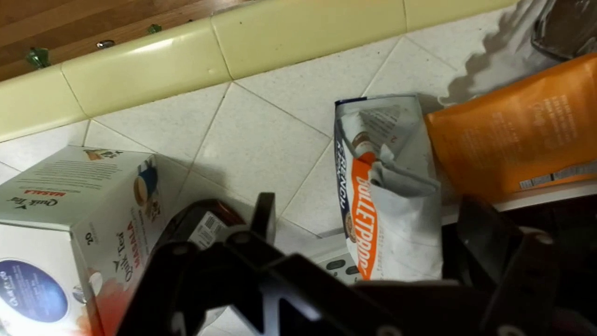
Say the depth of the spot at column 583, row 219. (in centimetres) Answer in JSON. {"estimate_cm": 29.2}
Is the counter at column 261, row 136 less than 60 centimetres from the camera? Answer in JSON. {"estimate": true}
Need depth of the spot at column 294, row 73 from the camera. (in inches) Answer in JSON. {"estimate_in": 12.1}
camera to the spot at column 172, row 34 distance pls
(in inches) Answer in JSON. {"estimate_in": 11.8}
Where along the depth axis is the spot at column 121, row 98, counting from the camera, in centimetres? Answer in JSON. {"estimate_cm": 33.0}
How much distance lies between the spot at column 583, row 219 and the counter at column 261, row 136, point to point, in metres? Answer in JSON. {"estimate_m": 0.294}
